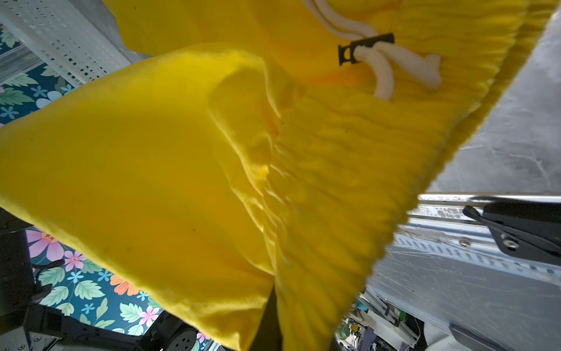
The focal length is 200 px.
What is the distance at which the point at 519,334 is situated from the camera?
12.82 inches

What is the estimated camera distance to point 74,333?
32.5cm

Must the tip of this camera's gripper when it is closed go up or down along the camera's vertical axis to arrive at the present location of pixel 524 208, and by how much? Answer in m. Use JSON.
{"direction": "up", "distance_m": 0.020}

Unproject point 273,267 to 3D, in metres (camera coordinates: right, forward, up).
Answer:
(-0.009, 0.085, -0.040)

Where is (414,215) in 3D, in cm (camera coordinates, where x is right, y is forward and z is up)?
(16.0, 26.1, -5.7)

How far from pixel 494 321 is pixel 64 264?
109.2 cm

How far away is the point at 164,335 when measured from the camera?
424mm

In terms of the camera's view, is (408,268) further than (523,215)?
Yes

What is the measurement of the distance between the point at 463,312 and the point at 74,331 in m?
0.710

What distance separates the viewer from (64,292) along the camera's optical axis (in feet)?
1.965

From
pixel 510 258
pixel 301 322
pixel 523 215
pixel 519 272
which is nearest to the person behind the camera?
pixel 301 322

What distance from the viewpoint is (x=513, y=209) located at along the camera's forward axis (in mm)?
165

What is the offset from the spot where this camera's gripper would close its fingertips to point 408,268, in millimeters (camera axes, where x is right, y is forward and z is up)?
(228, 296, -133)

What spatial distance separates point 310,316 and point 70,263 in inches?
36.09

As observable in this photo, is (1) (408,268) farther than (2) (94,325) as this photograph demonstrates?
No

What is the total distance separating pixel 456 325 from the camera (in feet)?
1.548

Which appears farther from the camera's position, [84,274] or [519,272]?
[84,274]

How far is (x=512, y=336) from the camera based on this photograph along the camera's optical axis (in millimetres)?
344

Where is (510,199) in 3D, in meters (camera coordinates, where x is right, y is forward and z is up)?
(0.185, 0.167, -0.024)

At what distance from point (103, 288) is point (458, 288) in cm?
97.2

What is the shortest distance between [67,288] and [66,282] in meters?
0.019

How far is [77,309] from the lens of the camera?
0.609m

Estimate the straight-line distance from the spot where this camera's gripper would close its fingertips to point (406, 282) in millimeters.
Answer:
493

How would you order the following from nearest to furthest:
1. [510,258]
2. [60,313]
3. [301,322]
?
[301,322], [510,258], [60,313]

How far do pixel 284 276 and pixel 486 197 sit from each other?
0.676ft

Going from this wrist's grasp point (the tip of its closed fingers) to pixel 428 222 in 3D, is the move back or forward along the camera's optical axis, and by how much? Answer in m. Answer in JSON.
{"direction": "forward", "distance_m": 0.158}

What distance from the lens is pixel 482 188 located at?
0.176 metres
